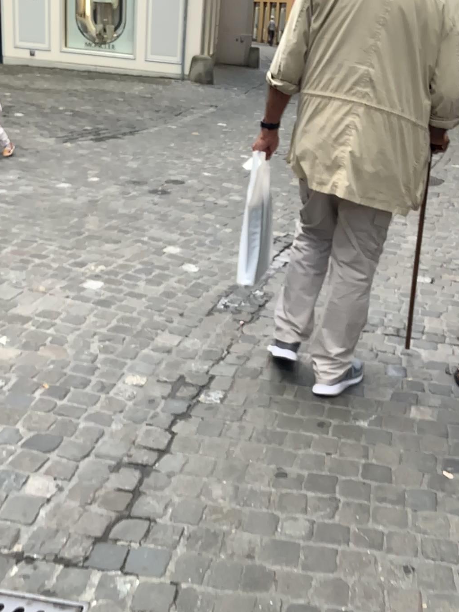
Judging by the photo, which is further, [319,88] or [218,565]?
[319,88]

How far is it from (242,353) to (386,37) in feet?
4.42

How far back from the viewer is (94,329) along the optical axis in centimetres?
299

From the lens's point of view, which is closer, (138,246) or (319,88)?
(319,88)

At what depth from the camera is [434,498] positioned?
204 cm

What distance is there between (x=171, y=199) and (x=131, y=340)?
2167 millimetres

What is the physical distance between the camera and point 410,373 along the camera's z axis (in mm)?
2776

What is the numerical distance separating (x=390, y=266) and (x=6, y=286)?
1829 mm

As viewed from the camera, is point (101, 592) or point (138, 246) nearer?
point (101, 592)

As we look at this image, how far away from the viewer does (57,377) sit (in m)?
2.61

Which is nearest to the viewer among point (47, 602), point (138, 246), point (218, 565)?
point (47, 602)

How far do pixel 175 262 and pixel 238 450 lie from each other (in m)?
1.75

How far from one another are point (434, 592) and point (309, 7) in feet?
5.47

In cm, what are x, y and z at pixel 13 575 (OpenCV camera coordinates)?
(-51, 64, 175)

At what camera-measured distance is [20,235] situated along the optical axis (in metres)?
3.99

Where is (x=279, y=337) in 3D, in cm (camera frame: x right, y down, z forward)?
(20, 12, 286)

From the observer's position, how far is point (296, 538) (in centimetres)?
189

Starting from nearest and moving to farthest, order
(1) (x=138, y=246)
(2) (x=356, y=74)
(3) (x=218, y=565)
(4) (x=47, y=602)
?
(4) (x=47, y=602) → (3) (x=218, y=565) → (2) (x=356, y=74) → (1) (x=138, y=246)

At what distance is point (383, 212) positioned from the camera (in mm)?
2338

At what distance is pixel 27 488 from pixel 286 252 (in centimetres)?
124

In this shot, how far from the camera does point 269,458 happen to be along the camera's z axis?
7.32ft

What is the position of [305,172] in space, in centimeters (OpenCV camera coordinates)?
(25, -43, 230)

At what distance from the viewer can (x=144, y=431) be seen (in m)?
2.35
